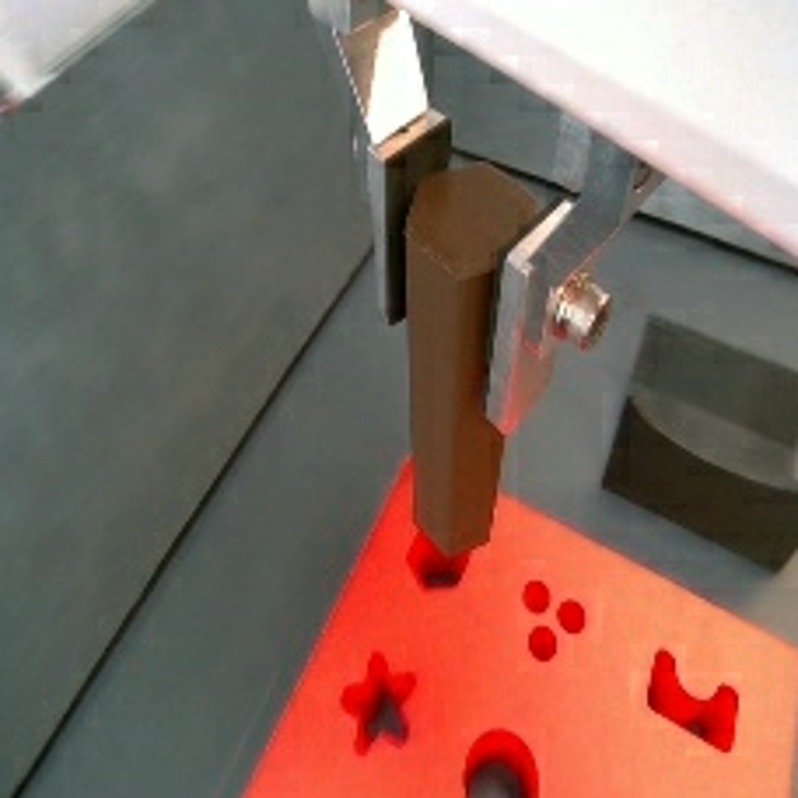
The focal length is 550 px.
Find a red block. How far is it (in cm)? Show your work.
Location: (645, 729)
Edges: (302, 682), (796, 682)
Apparent size = 796 − 302 = 494 px
Actual size ≈ 25.2 cm
Depth = focal length × actual size / apparent size = 550 × 25.2 / 494 = 28.1 cm
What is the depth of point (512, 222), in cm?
12.9
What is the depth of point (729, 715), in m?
0.28
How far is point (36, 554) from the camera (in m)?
0.32
